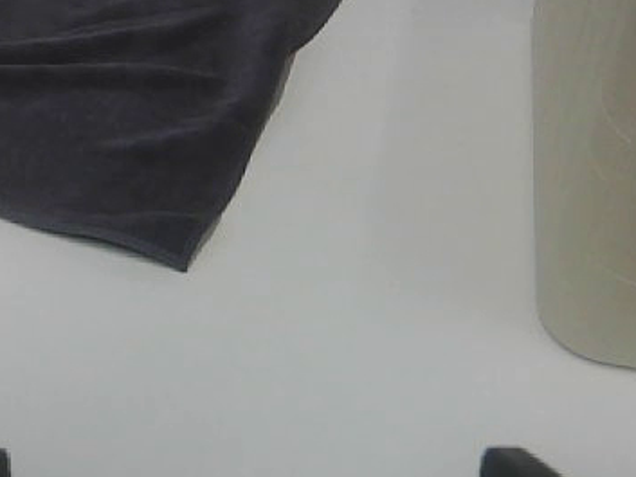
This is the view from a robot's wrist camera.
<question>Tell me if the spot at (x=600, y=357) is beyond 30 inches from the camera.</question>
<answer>no</answer>
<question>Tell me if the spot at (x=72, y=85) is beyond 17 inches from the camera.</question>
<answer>yes</answer>
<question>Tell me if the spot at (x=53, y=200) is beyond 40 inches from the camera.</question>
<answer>no</answer>
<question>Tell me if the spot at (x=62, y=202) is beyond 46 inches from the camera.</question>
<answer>no</answer>
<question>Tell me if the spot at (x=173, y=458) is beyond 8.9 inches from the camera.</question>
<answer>yes</answer>
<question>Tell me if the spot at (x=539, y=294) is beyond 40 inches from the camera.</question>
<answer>no</answer>
